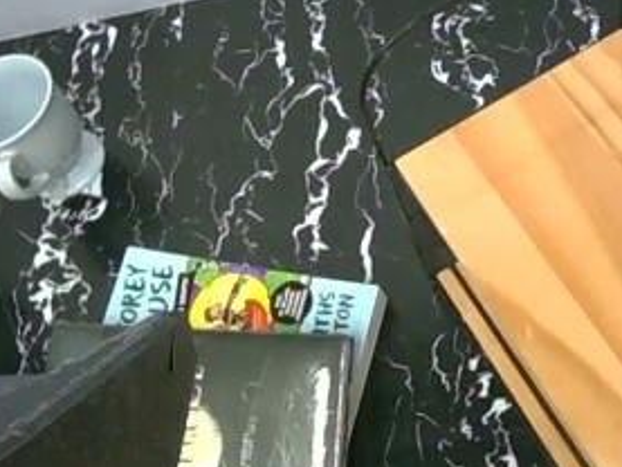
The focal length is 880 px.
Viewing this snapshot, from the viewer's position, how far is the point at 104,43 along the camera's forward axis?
2.722ft

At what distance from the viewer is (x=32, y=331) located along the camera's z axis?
708 mm

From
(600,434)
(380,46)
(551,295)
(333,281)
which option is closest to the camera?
(600,434)

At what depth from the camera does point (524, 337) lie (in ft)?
1.34

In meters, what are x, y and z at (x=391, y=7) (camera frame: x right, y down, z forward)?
(0.069, -0.193, 0.747)

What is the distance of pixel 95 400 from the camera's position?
0.12 m

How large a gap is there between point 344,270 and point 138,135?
0.23 meters

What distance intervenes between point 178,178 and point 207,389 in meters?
0.21

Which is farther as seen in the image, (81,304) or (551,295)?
(81,304)

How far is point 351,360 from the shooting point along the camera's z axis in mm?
561

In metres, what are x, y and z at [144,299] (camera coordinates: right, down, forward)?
(-0.116, 0.047, 0.659)

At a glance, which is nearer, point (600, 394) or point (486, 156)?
point (600, 394)

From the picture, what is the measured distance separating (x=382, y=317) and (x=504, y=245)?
200 millimetres

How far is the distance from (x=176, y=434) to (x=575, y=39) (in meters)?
0.61

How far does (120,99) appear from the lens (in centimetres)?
79.2

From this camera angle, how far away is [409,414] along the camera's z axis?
582 mm

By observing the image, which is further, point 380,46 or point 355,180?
point 380,46

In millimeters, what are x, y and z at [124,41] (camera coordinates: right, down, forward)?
(-164, -173, 823)

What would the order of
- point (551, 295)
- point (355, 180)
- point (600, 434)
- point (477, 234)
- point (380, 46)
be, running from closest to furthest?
point (600, 434) < point (551, 295) < point (477, 234) < point (355, 180) < point (380, 46)

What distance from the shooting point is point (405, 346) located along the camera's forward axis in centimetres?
60.5

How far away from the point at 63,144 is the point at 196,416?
25.6 centimetres

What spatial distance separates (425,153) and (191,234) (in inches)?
11.01

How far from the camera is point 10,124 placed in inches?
28.45
